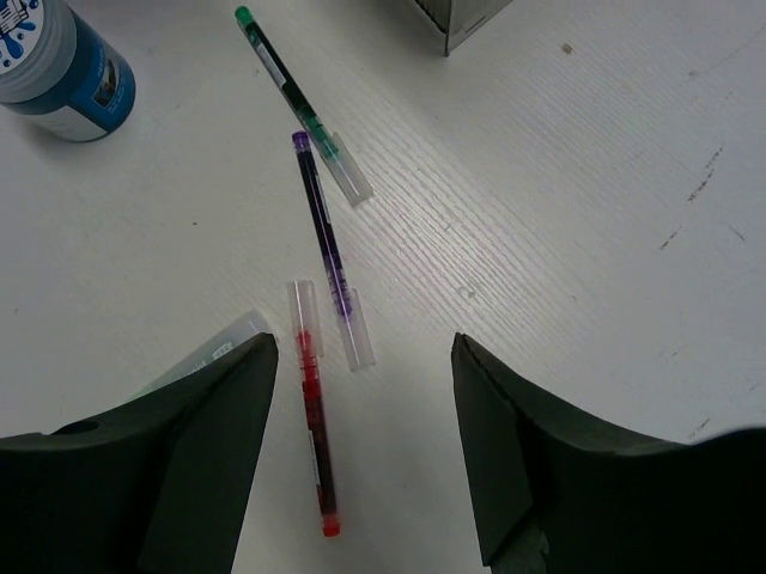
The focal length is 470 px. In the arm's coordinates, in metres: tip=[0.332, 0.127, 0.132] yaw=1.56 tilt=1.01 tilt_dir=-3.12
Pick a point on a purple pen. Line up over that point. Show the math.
Purple pen: at (352, 325)
Going straight down, the gripper lands at: (383, 349)
Offset right in the image ~ -0.018 m
Offset up in the image ~ 0.013 m
Image right, in the arm's axes = (cos(yaw), sin(yaw)) = (cos(1.56), sin(1.56)) = (0.011, 1.000)
Image up, in the arm's axes = (-sin(yaw), cos(yaw)) = (-1.000, 0.011)
Move = offset right * image right + offset up * image up = -0.018 * (0.011, 1.000) + 0.013 * (-1.000, 0.011) = (-0.013, -0.018) m
Target = tip + move = (0.332, 0.127) + (-0.013, -0.018) = (0.319, 0.109) m
Distance to move = sqrt((-0.013)**2 + (-0.018)**2) = 0.022 m
Lined up before the move (within 0.02 m)? 0.022 >= 0.02, so no
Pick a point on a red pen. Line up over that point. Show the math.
Red pen: at (302, 289)
Going straight down, the gripper lands at: (383, 349)
Offset right in the image ~ -0.047 m
Offset up in the image ~ 0.033 m
Image right, in the arm's axes = (cos(yaw), sin(yaw)) = (cos(1.56), sin(1.56)) = (0.011, 1.000)
Image up, in the arm's axes = (-sin(yaw), cos(yaw)) = (-1.000, 0.011)
Move = offset right * image right + offset up * image up = -0.047 * (0.011, 1.000) + 0.033 * (-1.000, 0.011) = (-0.034, -0.047) m
Target = tip + move = (0.332, 0.127) + (-0.034, -0.047) = (0.298, 0.080) m
Distance to move = sqrt((-0.034)**2 + (-0.047)**2) = 0.058 m
Lined up before the move (within 0.02 m)? 0.058 >= 0.02, so no
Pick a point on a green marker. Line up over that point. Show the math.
Green marker: at (333, 152)
Going straight down, the gripper lands at: (383, 349)
Offset right in the image ~ -0.030 m
Offset up in the image ~ 0.114 m
Image right, in the arm's axes = (cos(yaw), sin(yaw)) = (cos(1.56), sin(1.56)) = (0.011, 1.000)
Image up, in the arm's axes = (-sin(yaw), cos(yaw)) = (-1.000, 0.011)
Move = offset right * image right + offset up * image up = -0.030 * (0.011, 1.000) + 0.114 * (-1.000, 0.011) = (-0.114, -0.029) m
Target = tip + move = (0.332, 0.127) + (-0.114, -0.029) = (0.218, 0.098) m
Distance to move = sqrt((-0.114)**2 + (-0.029)**2) = 0.118 m
Lined up before the move (within 0.02 m)? 0.118 >= 0.02, so no
